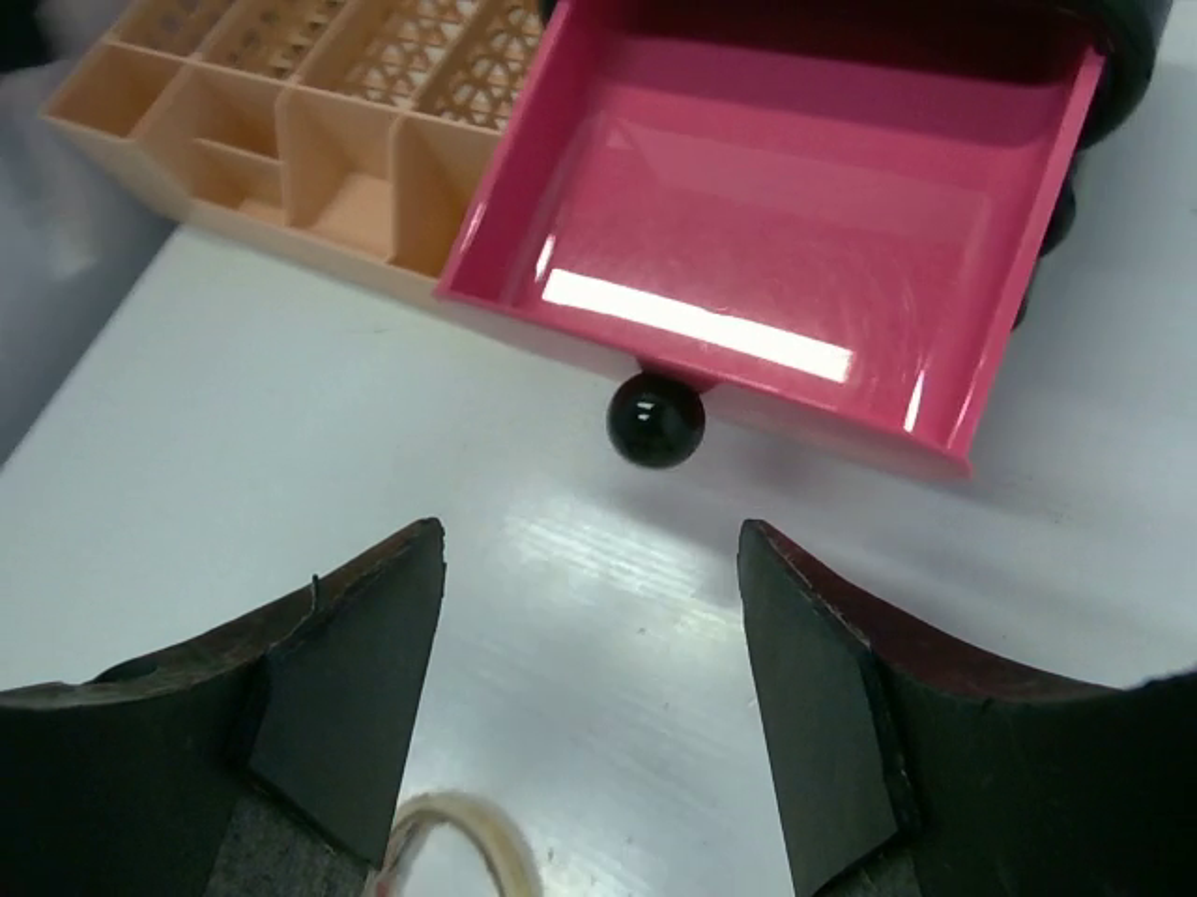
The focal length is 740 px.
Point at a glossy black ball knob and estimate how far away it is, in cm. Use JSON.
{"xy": [655, 415], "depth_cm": 21.7}
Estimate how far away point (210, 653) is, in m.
0.08
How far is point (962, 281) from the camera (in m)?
0.22
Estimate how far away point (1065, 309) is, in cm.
34.1
